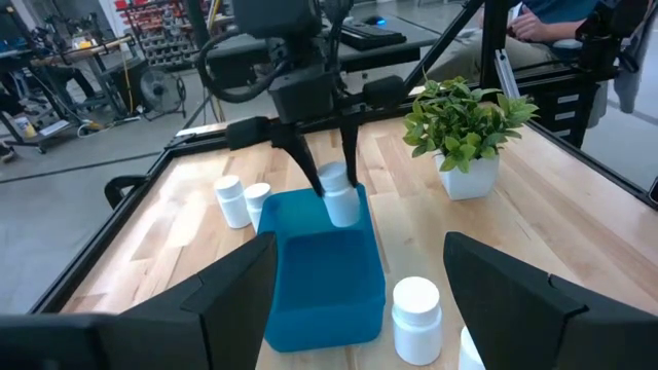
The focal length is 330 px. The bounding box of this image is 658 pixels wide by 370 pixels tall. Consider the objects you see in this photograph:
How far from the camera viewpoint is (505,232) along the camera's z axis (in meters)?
0.35

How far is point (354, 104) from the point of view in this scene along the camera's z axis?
0.32 m

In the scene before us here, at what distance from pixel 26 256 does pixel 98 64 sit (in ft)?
7.11

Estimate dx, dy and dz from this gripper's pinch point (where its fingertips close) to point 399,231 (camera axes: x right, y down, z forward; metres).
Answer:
(0.066, 0.028, 0.269)

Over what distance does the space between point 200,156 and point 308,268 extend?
1.203 feet

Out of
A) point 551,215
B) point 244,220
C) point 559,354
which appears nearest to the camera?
point 559,354

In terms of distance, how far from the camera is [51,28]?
9.945ft

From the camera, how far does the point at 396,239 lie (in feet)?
1.21

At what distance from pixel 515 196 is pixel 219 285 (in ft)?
1.33

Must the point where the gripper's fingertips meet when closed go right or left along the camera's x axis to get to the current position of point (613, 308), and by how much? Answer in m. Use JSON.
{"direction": "right", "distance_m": 0.041}

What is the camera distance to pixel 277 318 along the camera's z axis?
28.1 cm

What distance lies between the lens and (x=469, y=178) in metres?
0.40

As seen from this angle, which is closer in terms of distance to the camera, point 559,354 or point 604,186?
point 559,354

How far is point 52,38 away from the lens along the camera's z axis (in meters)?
3.06

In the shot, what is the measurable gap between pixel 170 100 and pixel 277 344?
3.76 metres

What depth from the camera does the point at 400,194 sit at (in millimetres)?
431

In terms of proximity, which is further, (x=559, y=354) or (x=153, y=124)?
(x=153, y=124)

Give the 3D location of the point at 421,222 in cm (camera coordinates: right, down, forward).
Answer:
(10.2, 3.7, 38.5)

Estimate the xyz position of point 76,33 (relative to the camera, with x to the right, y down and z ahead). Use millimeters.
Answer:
(-2421, -1488, 3125)

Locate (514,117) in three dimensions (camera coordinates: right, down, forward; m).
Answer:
(0.206, -0.082, 0.374)

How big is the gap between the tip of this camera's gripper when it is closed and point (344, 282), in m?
0.23

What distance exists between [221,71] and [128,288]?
851 millimetres

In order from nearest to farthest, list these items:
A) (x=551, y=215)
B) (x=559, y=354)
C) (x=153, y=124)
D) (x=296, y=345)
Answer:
(x=559, y=354) < (x=296, y=345) < (x=551, y=215) < (x=153, y=124)

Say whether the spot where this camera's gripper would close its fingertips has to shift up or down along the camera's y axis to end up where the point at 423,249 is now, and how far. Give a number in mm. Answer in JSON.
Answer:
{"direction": "down", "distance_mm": 43}

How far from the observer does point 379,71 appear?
105.8 centimetres

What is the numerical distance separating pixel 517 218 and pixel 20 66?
4.26 meters
